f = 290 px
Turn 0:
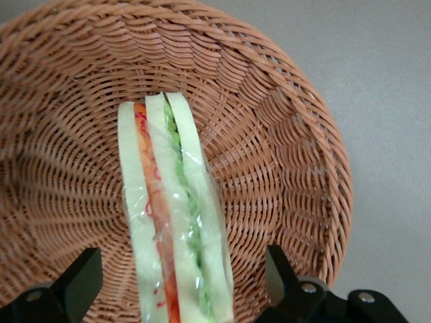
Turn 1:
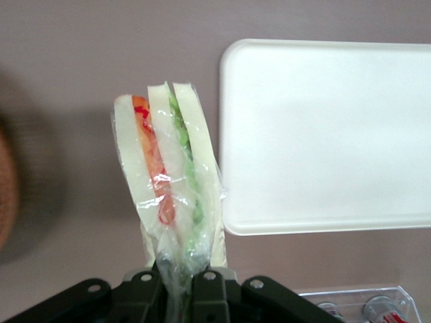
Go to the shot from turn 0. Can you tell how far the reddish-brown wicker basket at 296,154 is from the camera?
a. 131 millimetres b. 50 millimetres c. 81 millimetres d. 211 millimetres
d. 211 millimetres
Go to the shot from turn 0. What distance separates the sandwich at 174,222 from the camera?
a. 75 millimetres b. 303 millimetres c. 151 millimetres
c. 151 millimetres
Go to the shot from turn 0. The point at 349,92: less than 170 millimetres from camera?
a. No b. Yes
a. No
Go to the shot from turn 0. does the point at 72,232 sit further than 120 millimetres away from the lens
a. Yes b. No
a. Yes
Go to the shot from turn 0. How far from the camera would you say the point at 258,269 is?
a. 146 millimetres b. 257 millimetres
b. 257 millimetres
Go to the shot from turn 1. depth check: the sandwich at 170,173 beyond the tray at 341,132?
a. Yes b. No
b. No
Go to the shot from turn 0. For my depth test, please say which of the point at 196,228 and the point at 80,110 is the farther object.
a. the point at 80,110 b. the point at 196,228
a. the point at 80,110
